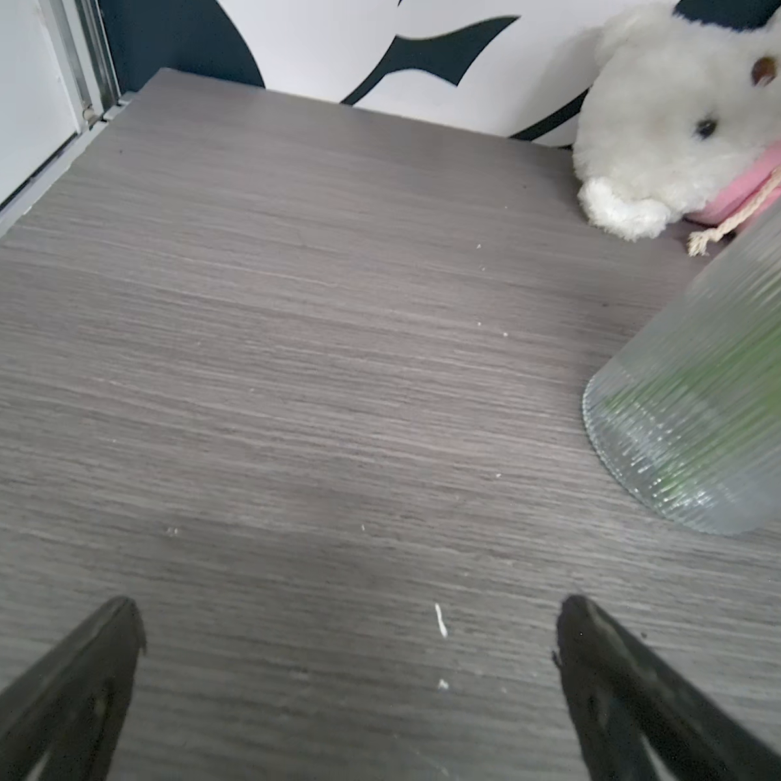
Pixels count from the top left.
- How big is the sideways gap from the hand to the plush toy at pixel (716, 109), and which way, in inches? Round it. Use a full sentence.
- Taken left-right from the claw, the plush toy at pixel (716, 109) is located 9 in right.
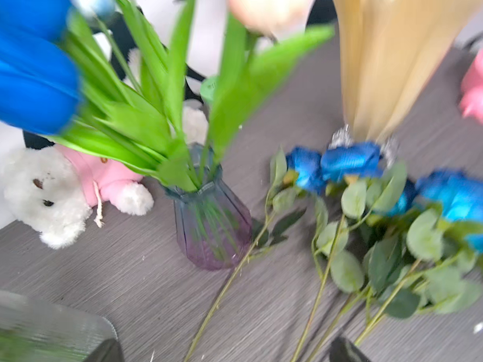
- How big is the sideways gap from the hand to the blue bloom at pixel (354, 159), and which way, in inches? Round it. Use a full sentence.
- Taken left-right from the claw, the blue bloom at pixel (354, 159) is located 6 in right.
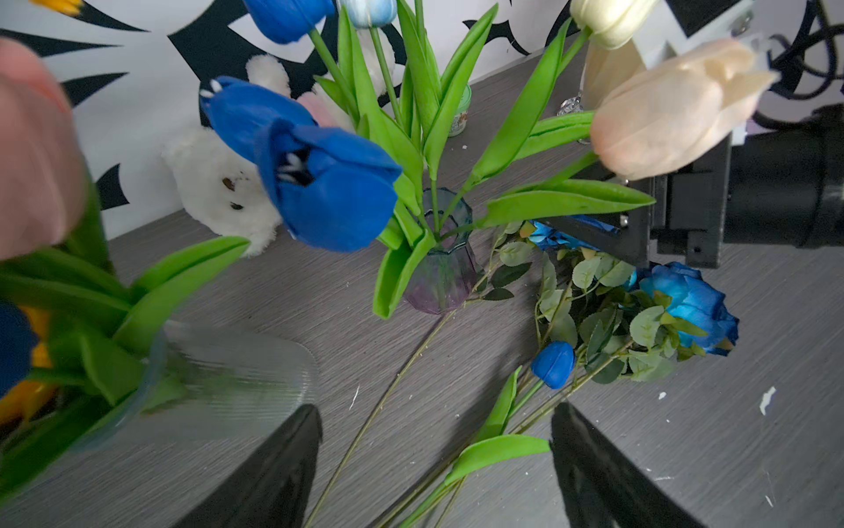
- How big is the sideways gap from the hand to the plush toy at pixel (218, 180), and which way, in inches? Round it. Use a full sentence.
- Taken left-right from the claw, the plush toy at pixel (218, 180) is located 9 in left.
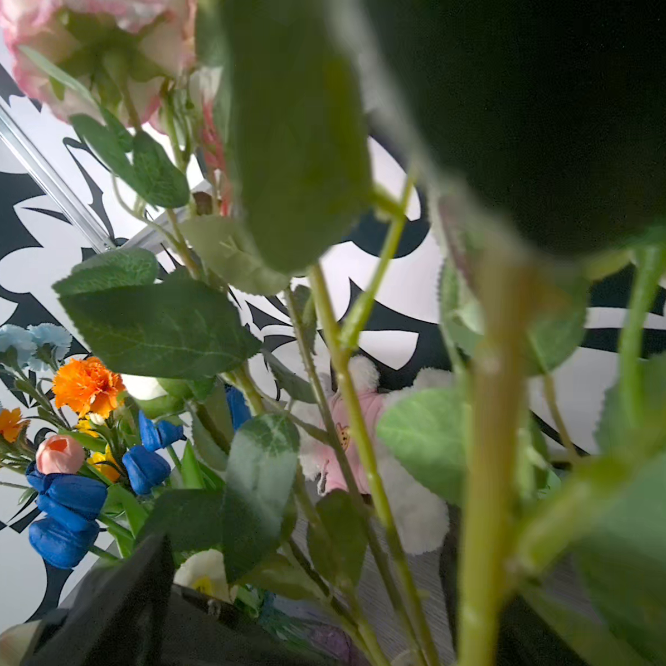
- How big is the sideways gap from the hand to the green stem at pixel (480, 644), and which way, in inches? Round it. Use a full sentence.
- Taken left-right from the claw, the green stem at pixel (480, 644) is located 1 in right.
